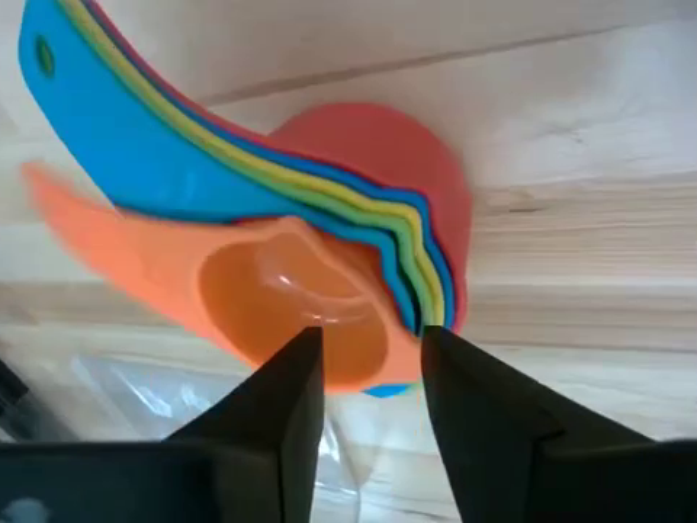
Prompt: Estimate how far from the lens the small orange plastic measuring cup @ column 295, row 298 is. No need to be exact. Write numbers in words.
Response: fifteen centimetres

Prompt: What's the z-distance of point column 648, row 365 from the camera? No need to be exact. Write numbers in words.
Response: nineteen centimetres

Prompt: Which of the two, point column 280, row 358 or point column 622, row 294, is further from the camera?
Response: point column 622, row 294

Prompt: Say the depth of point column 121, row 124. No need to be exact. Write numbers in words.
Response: twelve centimetres

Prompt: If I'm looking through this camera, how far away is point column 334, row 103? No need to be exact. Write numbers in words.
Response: sixteen centimetres

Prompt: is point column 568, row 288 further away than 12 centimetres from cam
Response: yes

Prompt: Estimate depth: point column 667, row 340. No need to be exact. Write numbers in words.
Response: eighteen centimetres

